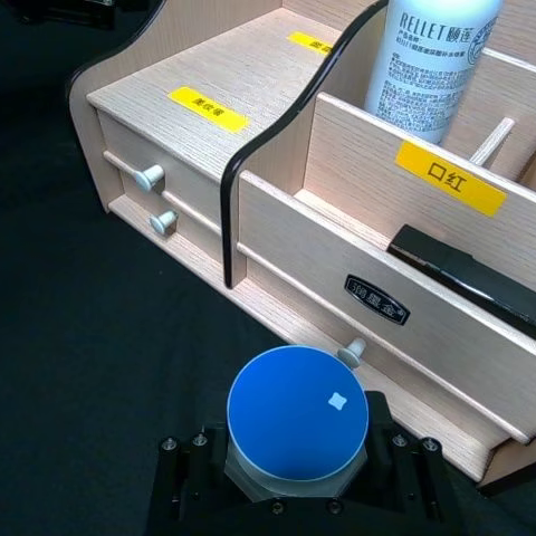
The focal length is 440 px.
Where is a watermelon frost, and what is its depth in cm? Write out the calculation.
Pixel: (298, 415)
Opposite edges: (227, 422), (368, 425)
Size in the image = sqrt((368 - 227)^2 + (425 - 422)^2) = 141 px
Actual size: about 4.7 cm
Distance from the camera = focal length * actual size / size in the image = 440 * 4.7 / 141 = 14.7 cm
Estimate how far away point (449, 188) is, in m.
0.194
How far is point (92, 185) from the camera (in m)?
0.277
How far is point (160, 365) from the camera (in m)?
0.231
